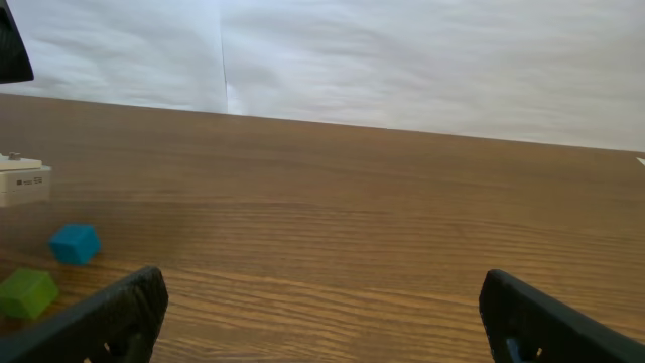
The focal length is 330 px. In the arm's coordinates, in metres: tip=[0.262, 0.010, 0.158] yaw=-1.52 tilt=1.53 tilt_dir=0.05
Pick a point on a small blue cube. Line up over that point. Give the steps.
Small blue cube: at (75, 243)
Where the gripper would land: below the picture
Offset right in the picture ≈ -0.220 m
Offset up in the picture ≈ 0.156 m
Picture right, in the arm's axes = (cos(yaw), sin(yaw)) = (cos(-1.52), sin(-1.52)) = (0.051, -0.999)
Picture up, in the arm's axes = (-sin(yaw), cos(yaw)) = (0.999, 0.051)
Move = offset right · picture right + offset up · picture up = -0.220 · (0.051, -0.999) + 0.156 · (0.999, 0.051) = (0.145, 0.228) m
Target = tip + move = (0.262, 0.010) + (0.145, 0.228) = (0.407, 0.238) m
Length of the move = √(0.145² + 0.228²) = 0.270 m
Lined up before the move (within 0.02 m)? 0.270 ≥ 0.02, so no
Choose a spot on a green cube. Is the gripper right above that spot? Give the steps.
Green cube: at (27, 290)
Where the gripper would land: below the picture
Offset right in the picture ≈ -0.222 m
Offset up in the picture ≈ 0.103 m
Picture right, in the arm's axes = (cos(yaw), sin(yaw)) = (cos(-1.52), sin(-1.52)) = (0.051, -0.999)
Picture up, in the arm's axes = (-sin(yaw), cos(yaw)) = (0.999, 0.051)
Move = offset right · picture right + offset up · picture up = -0.222 · (0.051, -0.999) + 0.103 · (0.999, 0.051) = (0.092, 0.227) m
Target = tip + move = (0.262, 0.010) + (0.092, 0.227) = (0.354, 0.237) m
Length of the move = √(0.092² + 0.227²) = 0.245 m
Lined up (within 0.02 m)? 0.245 ≥ 0.02, so no
